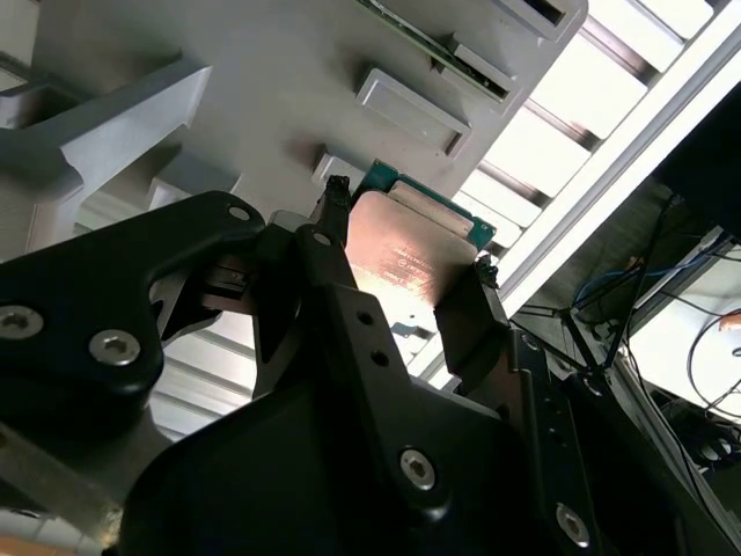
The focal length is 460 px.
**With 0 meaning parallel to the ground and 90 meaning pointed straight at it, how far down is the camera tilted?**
54 degrees

